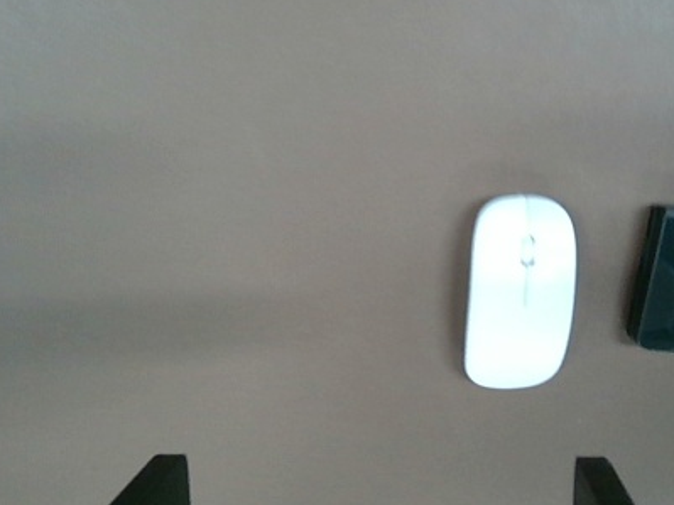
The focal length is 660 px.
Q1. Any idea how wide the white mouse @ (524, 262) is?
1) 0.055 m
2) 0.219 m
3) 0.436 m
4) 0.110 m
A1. 1

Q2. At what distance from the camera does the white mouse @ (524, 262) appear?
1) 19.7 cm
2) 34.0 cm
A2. 2

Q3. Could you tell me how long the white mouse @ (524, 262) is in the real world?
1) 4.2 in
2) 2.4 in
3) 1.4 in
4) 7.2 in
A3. 1

